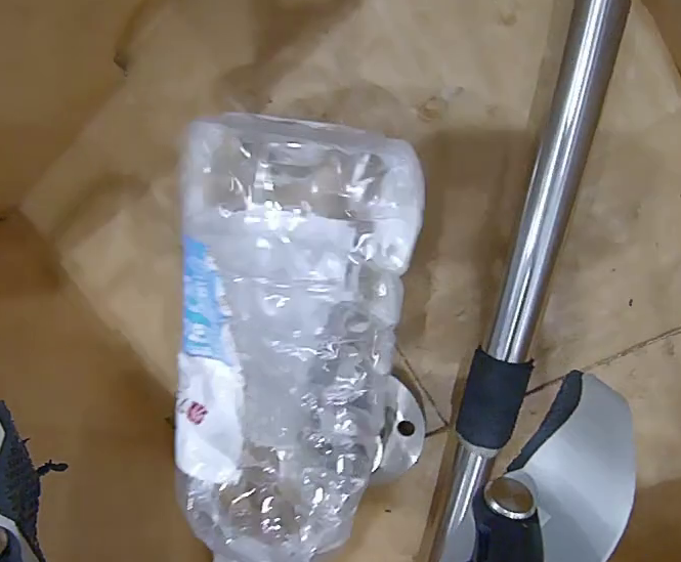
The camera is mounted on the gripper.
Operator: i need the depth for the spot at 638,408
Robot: 0.174 metres
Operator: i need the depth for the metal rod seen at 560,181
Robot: 0.151 metres
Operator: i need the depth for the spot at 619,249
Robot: 0.164 metres
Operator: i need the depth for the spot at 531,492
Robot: 0.082 metres
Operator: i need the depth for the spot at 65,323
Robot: 0.192 metres
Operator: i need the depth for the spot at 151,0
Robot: 0.154 metres
